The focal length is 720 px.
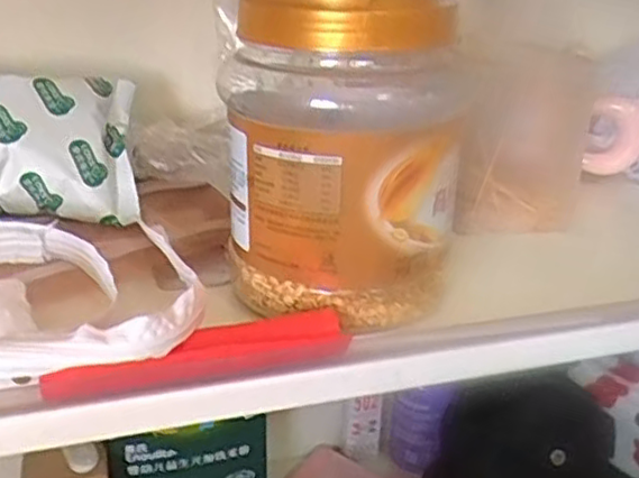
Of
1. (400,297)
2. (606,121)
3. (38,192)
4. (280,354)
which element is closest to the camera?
(280,354)

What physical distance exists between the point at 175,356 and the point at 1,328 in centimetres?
8.0

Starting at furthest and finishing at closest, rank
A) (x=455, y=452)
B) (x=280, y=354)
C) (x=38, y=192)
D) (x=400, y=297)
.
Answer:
1. (x=455, y=452)
2. (x=38, y=192)
3. (x=400, y=297)
4. (x=280, y=354)

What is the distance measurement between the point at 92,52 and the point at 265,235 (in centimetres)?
29.6

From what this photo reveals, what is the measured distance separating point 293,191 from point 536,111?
0.934 ft

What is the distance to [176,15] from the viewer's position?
1.741 ft

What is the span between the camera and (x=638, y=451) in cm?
64.3

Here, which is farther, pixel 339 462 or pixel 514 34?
pixel 339 462

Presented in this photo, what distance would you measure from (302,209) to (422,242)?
0.07m

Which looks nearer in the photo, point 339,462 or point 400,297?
point 400,297

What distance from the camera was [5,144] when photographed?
1.425ft

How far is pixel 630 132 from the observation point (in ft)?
1.91

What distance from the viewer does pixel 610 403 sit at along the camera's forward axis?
65.0 cm

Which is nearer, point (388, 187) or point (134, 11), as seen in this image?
point (388, 187)

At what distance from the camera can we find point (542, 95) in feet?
1.75

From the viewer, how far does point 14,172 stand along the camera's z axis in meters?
0.44

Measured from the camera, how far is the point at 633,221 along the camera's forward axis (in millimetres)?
578

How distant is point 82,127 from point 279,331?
0.21 m

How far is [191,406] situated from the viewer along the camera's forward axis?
0.34 m

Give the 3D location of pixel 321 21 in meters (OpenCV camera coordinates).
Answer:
(0.001, -0.099, 0.330)

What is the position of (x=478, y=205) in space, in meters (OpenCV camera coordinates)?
(0.110, -0.023, 0.499)

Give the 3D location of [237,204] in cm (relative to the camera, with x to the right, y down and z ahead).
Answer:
(-4.4, -1.8, 38.7)

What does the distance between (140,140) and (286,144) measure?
0.20 meters
